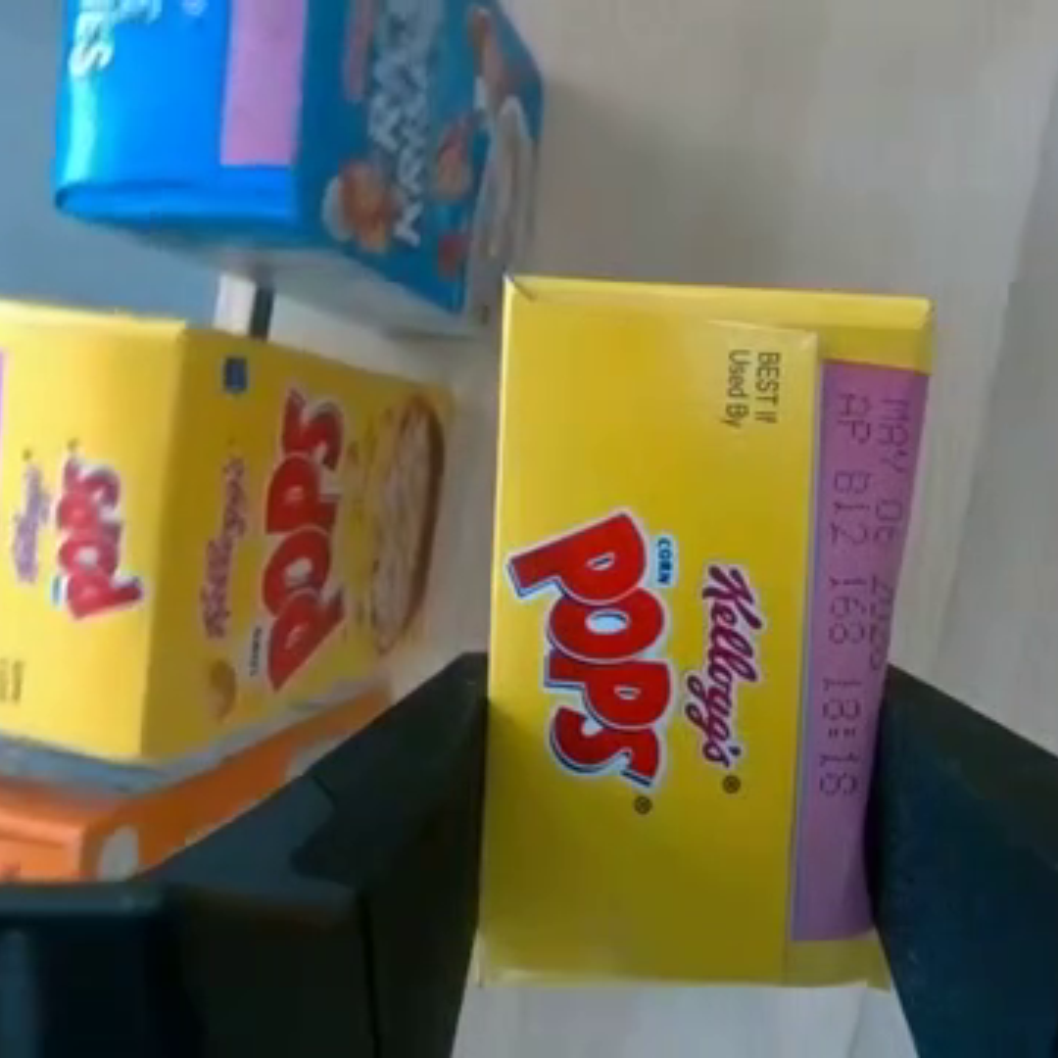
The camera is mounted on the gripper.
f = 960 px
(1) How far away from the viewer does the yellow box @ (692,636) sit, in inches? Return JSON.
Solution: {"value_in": 3.5}
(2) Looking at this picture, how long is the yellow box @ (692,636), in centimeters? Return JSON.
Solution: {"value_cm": 6.6}
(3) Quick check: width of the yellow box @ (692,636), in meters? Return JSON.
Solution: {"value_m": 0.038}
